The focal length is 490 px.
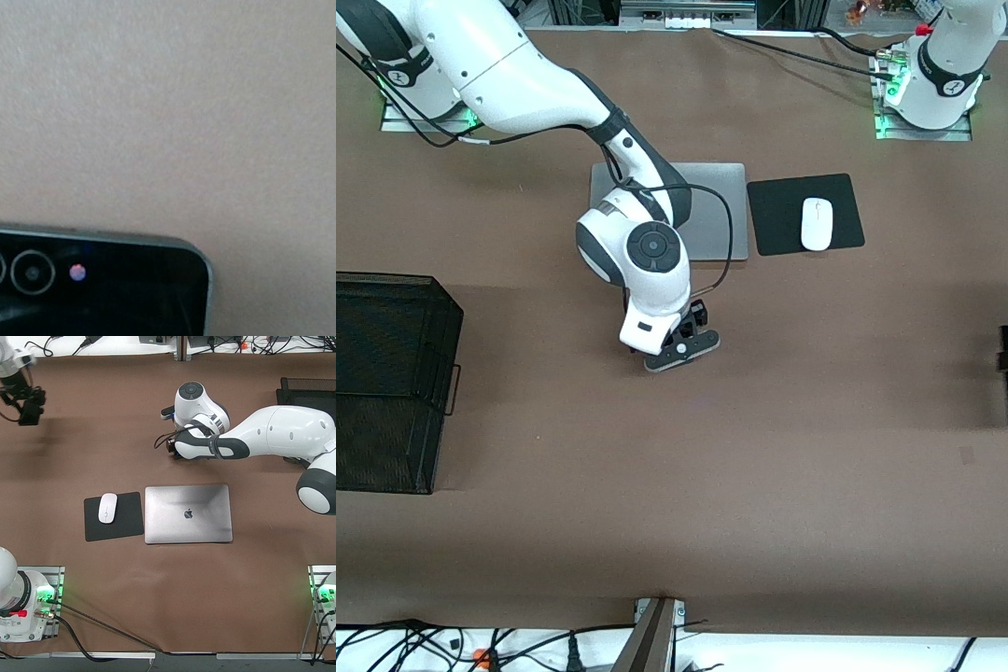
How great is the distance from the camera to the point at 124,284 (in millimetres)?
132

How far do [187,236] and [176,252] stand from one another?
0.037 feet

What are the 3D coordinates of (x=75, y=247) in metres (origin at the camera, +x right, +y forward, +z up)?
(-0.025, 0.130, -0.022)

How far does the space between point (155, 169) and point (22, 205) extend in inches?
1.60

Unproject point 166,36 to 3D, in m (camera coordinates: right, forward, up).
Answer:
(-0.001, 0.144, 0.038)

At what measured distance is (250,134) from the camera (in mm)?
147

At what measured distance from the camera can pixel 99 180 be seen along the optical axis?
142 millimetres

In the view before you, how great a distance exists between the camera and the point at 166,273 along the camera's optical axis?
13.4 centimetres

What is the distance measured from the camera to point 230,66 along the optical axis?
0.479 ft

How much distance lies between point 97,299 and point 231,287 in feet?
0.134

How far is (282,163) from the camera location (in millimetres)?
148

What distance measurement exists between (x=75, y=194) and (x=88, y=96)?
28mm

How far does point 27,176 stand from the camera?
0.140 meters

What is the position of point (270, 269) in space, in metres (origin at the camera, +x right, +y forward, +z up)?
(0.030, 0.147, -0.030)

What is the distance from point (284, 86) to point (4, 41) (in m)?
0.082

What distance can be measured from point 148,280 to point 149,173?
0.031m

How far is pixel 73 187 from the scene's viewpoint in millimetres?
141

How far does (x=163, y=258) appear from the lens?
134 mm
